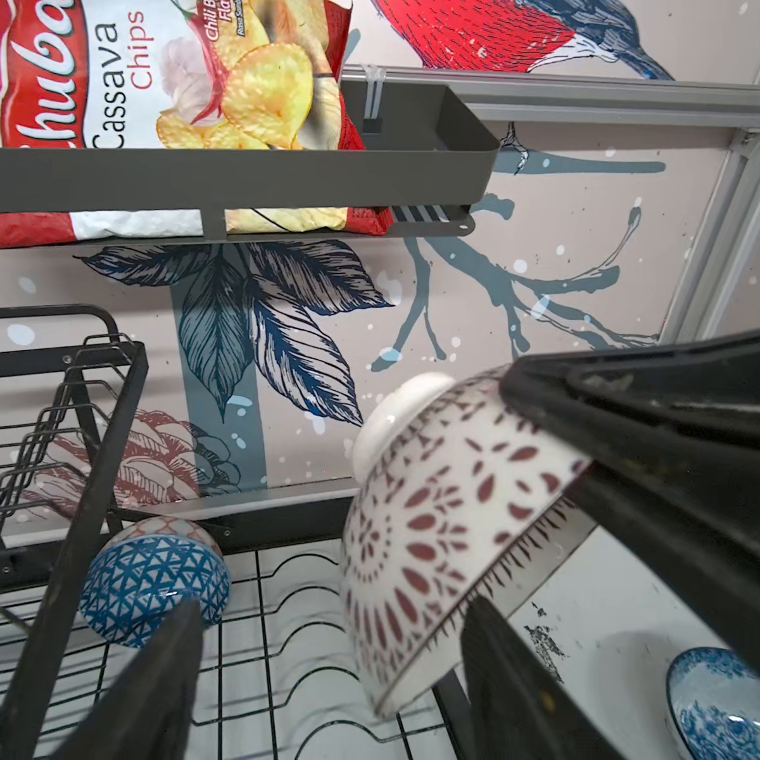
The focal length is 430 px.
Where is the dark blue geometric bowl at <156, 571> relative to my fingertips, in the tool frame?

Left by 0.130 m, then down by 0.187 m, then forward by 0.168 m.

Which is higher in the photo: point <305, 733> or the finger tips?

The finger tips.

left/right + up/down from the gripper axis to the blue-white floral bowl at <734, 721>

Right by 0.305 m, then down by 0.274 m.

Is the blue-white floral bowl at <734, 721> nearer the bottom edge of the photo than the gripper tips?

Yes.

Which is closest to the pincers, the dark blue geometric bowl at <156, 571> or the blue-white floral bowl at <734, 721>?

The dark blue geometric bowl.

